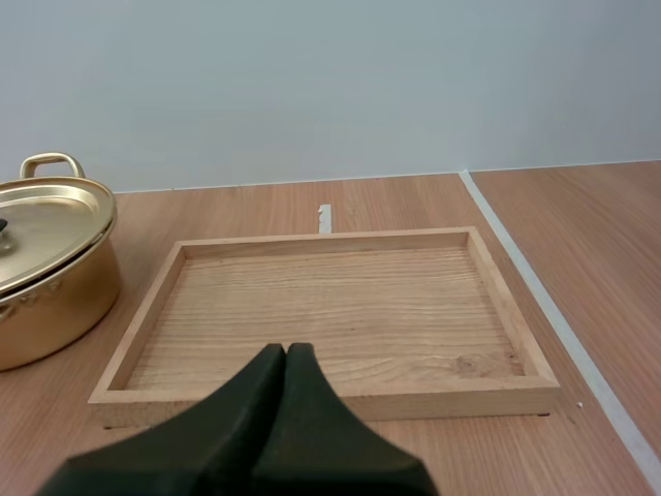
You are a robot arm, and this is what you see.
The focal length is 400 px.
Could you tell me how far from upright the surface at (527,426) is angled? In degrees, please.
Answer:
90 deg
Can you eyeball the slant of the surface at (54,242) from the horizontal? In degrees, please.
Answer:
6 deg
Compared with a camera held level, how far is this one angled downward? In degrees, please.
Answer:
36 deg
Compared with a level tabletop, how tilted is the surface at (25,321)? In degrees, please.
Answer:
81 deg
